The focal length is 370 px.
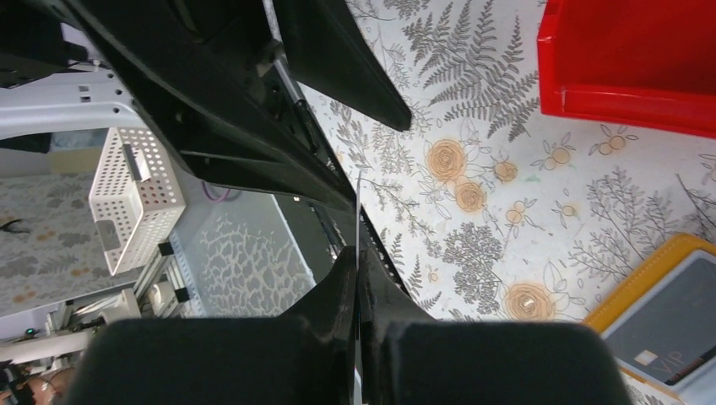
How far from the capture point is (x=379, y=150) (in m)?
0.392

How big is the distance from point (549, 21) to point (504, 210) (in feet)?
0.502

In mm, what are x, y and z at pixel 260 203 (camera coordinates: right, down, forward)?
(-150, -4, 544)

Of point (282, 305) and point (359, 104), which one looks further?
point (282, 305)

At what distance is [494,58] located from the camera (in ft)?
0.996

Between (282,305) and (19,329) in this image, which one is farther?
(19,329)

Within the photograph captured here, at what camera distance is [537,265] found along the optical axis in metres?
0.301

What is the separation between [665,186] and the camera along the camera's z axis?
0.792ft

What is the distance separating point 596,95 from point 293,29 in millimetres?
186

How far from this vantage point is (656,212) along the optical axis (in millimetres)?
246

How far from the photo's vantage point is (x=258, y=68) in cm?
18.2

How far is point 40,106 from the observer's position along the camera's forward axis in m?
0.349

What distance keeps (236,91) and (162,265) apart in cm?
80.5

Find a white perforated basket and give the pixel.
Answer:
[135,194]

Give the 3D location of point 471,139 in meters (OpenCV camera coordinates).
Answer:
(0.098, -0.060, 0.325)

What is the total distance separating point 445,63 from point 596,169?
15.6 cm

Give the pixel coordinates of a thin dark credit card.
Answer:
(358,212)

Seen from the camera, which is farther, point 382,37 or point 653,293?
point 382,37

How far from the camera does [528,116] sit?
291 millimetres
